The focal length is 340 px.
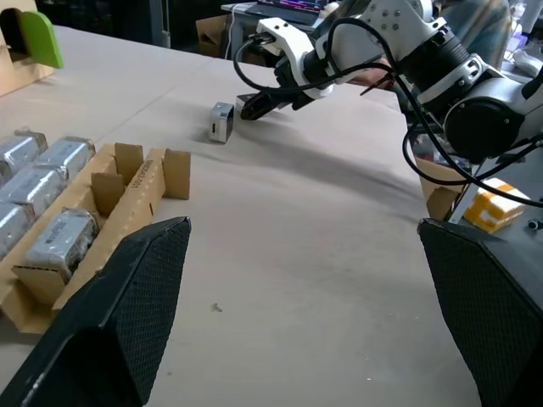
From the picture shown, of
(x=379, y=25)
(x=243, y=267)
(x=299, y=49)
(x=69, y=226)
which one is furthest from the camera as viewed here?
(x=299, y=49)

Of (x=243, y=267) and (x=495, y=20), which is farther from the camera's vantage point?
(x=495, y=20)

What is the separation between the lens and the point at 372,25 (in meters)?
0.32

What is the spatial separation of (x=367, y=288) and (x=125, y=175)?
23.1cm

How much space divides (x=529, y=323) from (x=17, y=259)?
9.29 inches

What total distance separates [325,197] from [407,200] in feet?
0.32

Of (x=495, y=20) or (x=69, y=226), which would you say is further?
(x=495, y=20)

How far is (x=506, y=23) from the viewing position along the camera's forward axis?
93.5 centimetres

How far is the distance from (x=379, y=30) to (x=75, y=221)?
31.3 cm

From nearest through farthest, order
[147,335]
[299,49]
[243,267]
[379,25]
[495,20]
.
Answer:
1. [147,335]
2. [243,267]
3. [379,25]
4. [299,49]
5. [495,20]

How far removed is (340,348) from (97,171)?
230 mm

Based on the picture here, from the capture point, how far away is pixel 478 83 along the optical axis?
31.9 cm

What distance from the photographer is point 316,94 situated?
403 millimetres

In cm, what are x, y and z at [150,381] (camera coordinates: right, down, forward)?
(-2.6, 3.8, 7.2)

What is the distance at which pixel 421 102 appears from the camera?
345 millimetres

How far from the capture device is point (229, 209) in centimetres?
31.7

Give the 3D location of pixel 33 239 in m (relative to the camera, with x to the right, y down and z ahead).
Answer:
(-0.146, 0.021, 0.205)

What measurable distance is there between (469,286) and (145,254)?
0.241 ft

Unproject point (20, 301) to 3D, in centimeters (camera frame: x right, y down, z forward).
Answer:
(-14.5, 5.6, 19.2)

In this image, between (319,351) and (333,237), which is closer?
(319,351)

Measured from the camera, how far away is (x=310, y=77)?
39.0 centimetres

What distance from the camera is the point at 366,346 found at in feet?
0.73

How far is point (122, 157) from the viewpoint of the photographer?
30.2cm
